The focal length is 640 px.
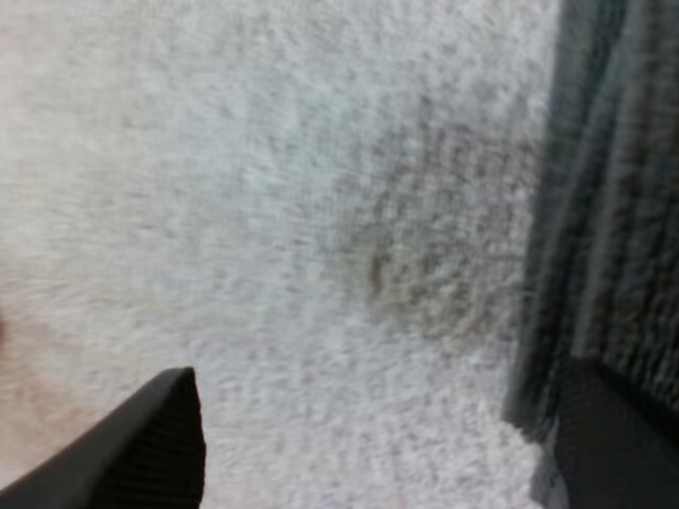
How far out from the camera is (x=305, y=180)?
0.175 metres

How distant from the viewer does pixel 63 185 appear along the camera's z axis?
244mm

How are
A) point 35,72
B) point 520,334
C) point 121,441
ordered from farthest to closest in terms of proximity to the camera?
point 35,72 → point 520,334 → point 121,441

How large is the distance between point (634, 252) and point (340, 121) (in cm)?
7.6

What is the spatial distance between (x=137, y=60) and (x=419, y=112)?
0.329 ft

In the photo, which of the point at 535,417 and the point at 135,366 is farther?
the point at 135,366

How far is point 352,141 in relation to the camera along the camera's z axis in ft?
0.534

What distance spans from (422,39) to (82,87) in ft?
0.432

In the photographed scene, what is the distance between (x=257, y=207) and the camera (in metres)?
0.189

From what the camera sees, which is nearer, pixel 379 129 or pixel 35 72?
pixel 379 129

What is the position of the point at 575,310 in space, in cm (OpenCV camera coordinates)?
(4.9, 1.0, 14.0)

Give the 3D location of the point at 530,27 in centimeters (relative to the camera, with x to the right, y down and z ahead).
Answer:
(3.7, -4.8, 13.0)

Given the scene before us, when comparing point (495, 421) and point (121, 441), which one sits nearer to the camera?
point (121, 441)

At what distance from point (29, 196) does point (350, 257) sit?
15.6 cm

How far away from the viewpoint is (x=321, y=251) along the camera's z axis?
0.587 ft

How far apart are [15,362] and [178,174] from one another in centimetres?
16.1

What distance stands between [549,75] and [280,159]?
7.6 cm

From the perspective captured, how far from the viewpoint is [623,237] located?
130 mm

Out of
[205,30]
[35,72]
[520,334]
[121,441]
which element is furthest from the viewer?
[35,72]

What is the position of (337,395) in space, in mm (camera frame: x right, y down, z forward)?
(-3, 38, 190)

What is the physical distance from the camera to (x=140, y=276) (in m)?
0.231

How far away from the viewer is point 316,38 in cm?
16.1

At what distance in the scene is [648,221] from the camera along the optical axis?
0.415ft
